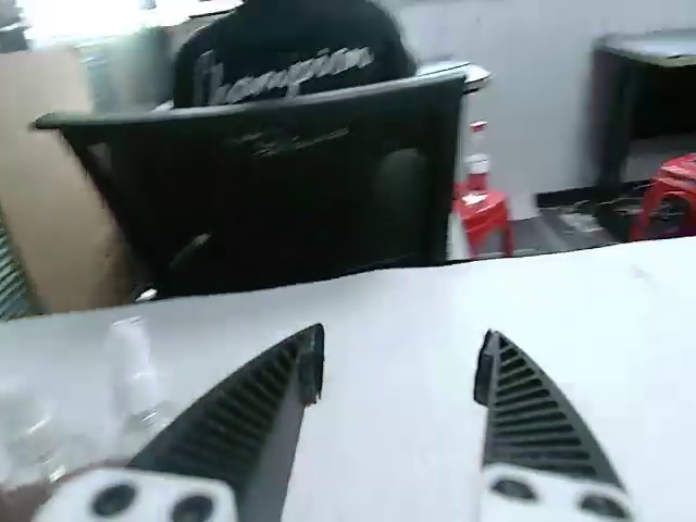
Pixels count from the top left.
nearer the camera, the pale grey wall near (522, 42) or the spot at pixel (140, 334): The spot at pixel (140, 334).
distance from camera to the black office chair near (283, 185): 0.58 m.
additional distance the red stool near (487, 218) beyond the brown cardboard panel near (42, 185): 0.27 m.
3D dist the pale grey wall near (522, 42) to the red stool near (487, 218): 0.93 m.
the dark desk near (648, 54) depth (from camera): 1.61 m.
